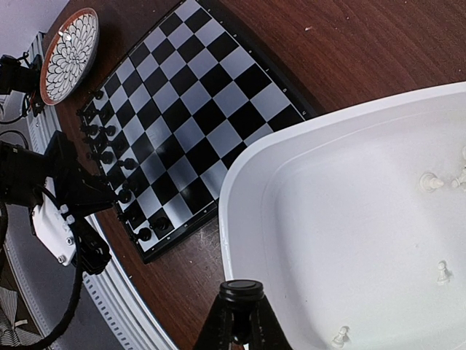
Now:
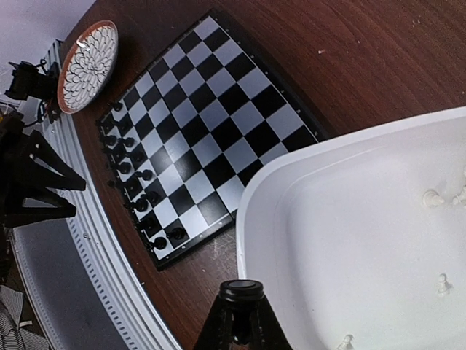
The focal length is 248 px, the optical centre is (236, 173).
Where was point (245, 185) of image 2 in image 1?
[227, 171]
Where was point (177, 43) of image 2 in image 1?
[158, 26]
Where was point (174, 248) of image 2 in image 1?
[159, 239]
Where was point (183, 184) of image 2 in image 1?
[166, 171]
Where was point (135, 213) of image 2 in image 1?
[119, 204]
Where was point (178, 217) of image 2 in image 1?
[162, 207]
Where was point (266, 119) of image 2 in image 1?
[250, 100]
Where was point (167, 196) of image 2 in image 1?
[150, 185]
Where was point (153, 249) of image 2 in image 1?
[138, 240]
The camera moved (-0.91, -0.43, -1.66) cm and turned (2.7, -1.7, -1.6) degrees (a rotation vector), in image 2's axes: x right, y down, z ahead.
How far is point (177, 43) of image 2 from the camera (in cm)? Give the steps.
Same point in image 1: (158, 26)
Lens distortion: too large to triangulate
Estimated depth: about 33.4 cm
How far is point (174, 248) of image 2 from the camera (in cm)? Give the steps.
Same point in image 1: (159, 239)
Lens distortion: too large to triangulate
Estimated depth: about 30.8 cm
